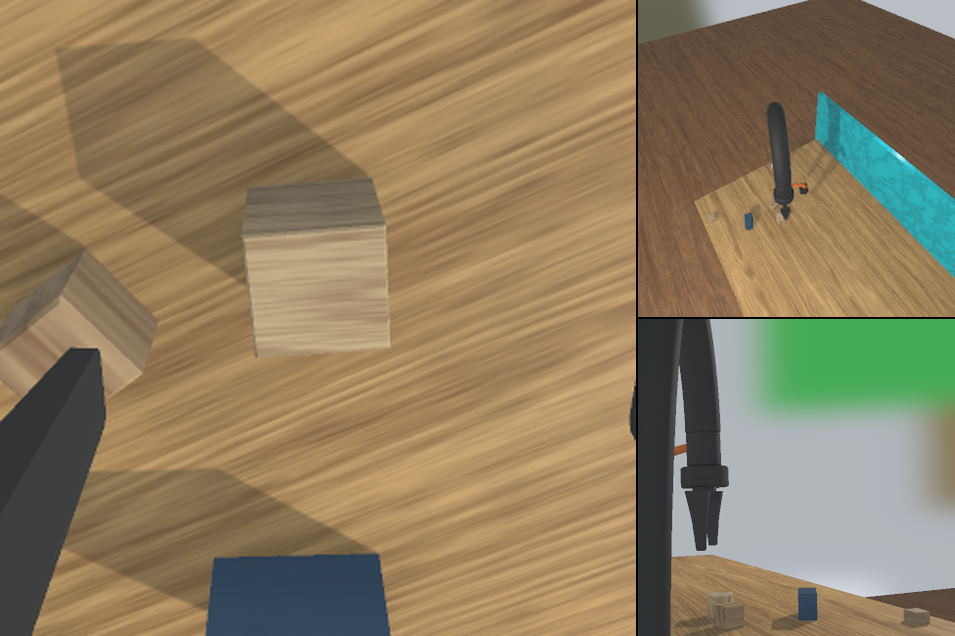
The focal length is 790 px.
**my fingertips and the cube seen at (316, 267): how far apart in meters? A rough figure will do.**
0.08 metres.

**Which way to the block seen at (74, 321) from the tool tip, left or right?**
Left.

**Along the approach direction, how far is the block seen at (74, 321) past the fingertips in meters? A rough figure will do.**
0.08 metres.

